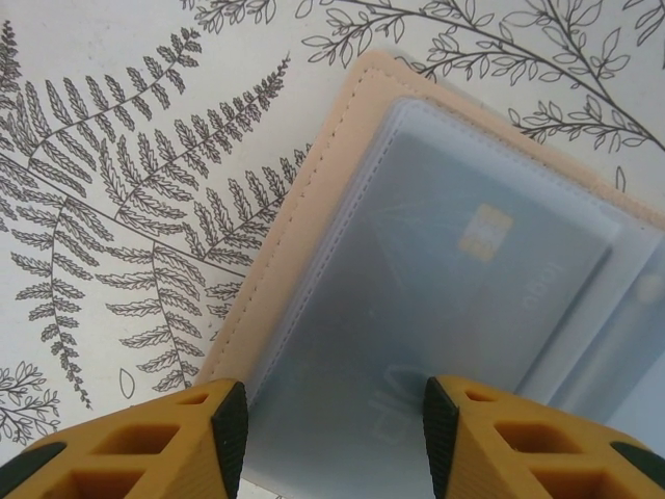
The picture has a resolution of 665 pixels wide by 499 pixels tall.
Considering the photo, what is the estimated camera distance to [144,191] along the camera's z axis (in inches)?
3.96

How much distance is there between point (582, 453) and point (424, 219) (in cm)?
5.2

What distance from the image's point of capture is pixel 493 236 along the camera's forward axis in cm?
9.1

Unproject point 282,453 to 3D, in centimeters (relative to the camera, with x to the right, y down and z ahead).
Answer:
(-1.3, 5.0, 10.0)

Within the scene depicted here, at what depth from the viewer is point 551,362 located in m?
0.093

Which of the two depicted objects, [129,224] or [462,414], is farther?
[129,224]

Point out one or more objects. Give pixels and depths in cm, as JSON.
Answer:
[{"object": "card holder", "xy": [302, 239], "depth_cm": 9.9}]

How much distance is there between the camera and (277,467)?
10.1cm

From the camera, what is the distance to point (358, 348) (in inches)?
3.79

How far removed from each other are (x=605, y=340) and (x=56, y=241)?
0.442ft

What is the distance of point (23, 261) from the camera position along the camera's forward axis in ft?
0.345

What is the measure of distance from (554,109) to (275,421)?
0.320 ft

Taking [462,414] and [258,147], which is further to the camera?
[258,147]

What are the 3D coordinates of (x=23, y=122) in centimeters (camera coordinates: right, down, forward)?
(-7.7, -3.1, 10.0)

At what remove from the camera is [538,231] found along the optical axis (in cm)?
9.0

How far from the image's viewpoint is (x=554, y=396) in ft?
0.309
